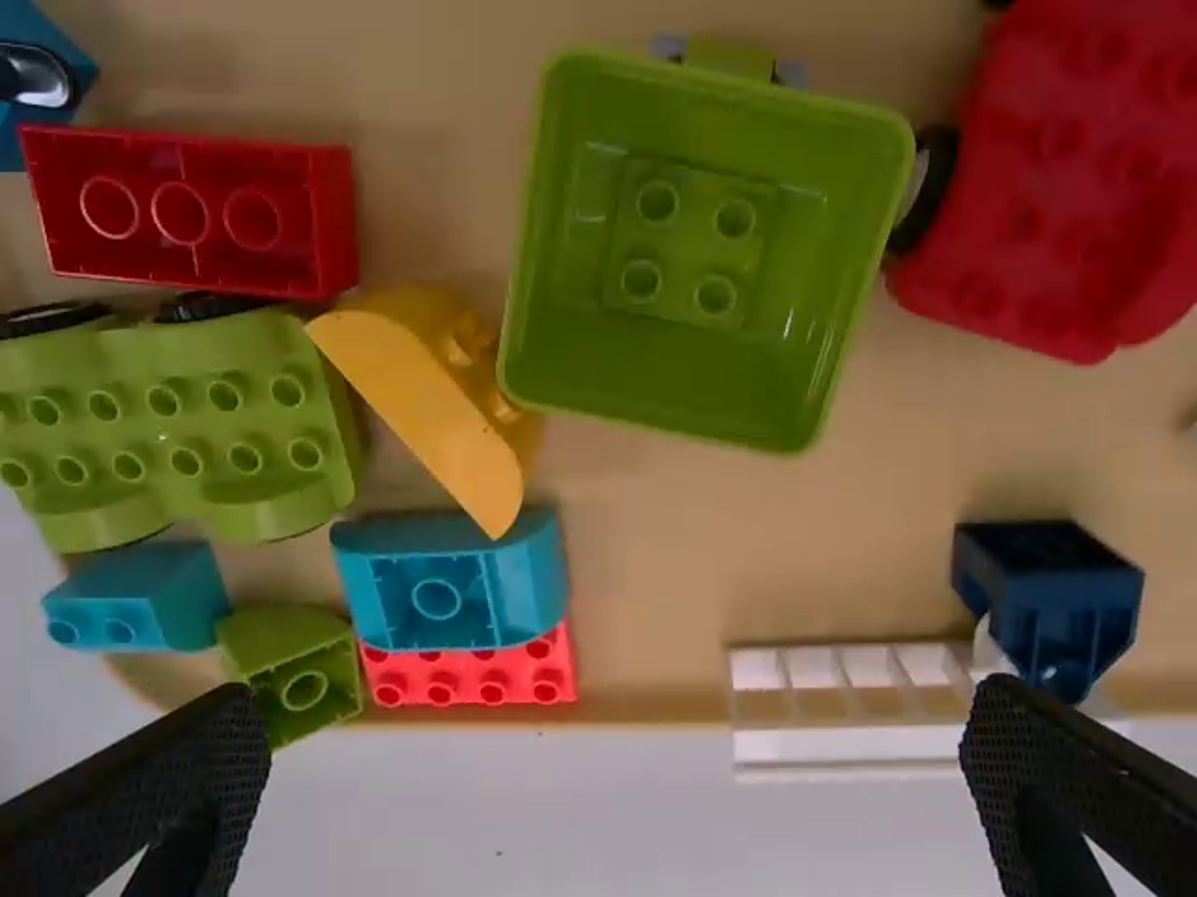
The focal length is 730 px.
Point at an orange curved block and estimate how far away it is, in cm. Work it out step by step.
Pixel: (440, 400)
Edges: (367, 296), (528, 478)
Span in the image = √((528 - 367)² + (478 - 296)²) = 243 px
Real span ≈ 5.4 cm
Distance from the camera = focal length · real span / span in the image = 730 · 5.4 / 243 = 16.2 cm
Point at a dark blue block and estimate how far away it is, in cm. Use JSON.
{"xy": [1048, 598], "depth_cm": 17.1}
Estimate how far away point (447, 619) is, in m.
0.202
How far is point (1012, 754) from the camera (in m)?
0.084
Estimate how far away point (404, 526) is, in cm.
20.5
